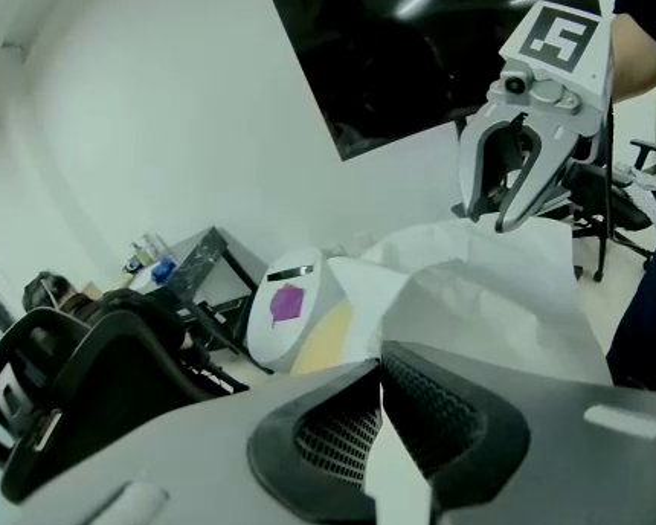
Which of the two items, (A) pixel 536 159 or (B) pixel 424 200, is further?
(B) pixel 424 200

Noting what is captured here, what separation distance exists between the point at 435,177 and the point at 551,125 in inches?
42.25

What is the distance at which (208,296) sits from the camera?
1.704 m

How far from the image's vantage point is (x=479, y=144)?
0.155 meters

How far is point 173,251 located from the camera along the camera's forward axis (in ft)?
4.888

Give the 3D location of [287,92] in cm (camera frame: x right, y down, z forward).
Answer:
(-20.9, -73.1, 86.6)

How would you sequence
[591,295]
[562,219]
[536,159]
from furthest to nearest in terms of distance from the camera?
[562,219] > [591,295] > [536,159]

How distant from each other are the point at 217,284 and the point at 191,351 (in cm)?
85.0

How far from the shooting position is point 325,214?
4.064ft

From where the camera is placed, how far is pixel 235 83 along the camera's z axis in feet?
2.793

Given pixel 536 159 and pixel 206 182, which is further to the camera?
pixel 206 182

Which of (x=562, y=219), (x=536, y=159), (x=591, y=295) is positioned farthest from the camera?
(x=562, y=219)

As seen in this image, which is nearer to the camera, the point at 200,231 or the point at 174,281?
the point at 174,281

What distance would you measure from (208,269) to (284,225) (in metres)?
0.471

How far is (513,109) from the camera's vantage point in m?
0.132

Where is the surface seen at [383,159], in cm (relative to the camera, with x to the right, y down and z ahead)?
(25.8, -50.1, 102.3)

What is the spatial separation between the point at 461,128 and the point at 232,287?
1.612 meters

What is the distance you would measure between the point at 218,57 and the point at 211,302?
1568 mm

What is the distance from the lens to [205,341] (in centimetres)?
141.4

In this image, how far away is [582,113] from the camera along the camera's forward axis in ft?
0.279

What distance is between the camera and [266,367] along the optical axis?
0.983 meters

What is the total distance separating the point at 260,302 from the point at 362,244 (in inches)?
25.57

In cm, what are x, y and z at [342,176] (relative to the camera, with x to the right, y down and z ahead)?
(6.3, -42.7, 109.5)
